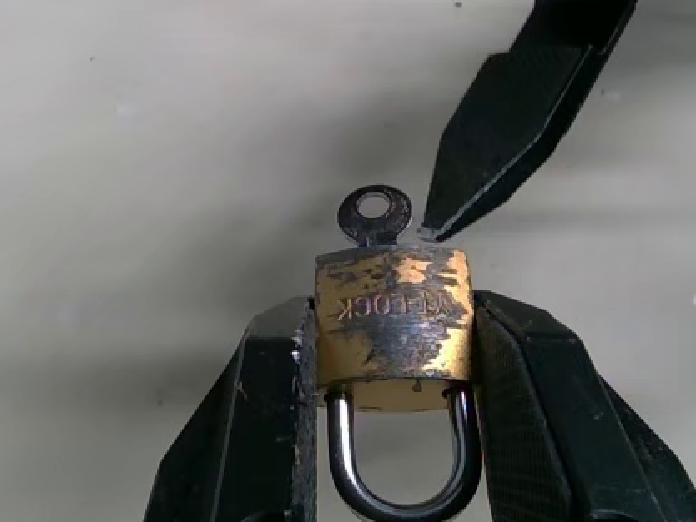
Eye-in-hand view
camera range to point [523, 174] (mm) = 134
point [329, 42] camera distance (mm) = 262
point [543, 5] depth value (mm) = 151
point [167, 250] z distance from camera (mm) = 197
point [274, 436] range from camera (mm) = 65
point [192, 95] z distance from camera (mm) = 242
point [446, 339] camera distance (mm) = 91
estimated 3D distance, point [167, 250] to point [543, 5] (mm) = 122
